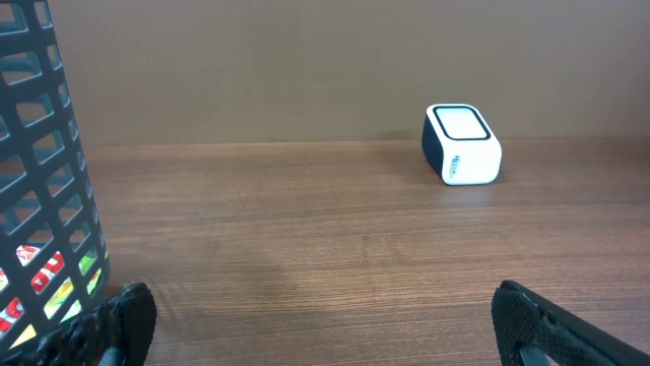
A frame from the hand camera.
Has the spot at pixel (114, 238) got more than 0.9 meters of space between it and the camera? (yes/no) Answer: no
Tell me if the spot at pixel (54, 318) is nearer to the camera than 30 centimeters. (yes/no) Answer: yes
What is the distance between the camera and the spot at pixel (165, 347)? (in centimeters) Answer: about 26.4 centimeters
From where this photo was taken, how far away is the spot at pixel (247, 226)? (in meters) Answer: about 0.402 meters
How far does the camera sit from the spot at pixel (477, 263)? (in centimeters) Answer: about 35.1 centimeters
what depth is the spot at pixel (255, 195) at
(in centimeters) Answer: about 46.0 centimeters
